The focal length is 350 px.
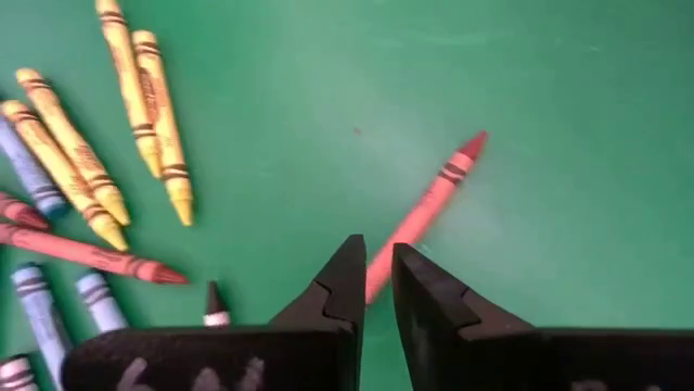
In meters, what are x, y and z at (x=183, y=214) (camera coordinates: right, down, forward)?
(-0.068, 0.007, 0.144)

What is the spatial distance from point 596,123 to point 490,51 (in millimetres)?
54

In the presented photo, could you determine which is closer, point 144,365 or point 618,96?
point 144,365

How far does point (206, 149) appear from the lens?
156 mm

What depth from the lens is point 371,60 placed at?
0.530 feet

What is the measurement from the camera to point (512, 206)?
0.14 meters

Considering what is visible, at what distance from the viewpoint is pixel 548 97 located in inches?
5.90

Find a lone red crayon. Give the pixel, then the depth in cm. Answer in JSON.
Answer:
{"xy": [426, 212], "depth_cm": 13.9}

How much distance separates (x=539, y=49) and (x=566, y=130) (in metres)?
0.04

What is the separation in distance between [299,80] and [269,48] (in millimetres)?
22

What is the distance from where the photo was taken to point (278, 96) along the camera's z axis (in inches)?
6.30

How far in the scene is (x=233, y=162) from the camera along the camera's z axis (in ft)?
0.51

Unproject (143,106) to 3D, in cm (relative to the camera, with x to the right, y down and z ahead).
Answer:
(-8.9, -3.9, 15.0)

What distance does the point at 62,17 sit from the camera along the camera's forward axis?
0.576ft

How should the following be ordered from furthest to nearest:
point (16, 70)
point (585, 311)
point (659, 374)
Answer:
point (16, 70)
point (585, 311)
point (659, 374)

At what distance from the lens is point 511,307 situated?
0.439ft

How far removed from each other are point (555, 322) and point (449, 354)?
0.289ft
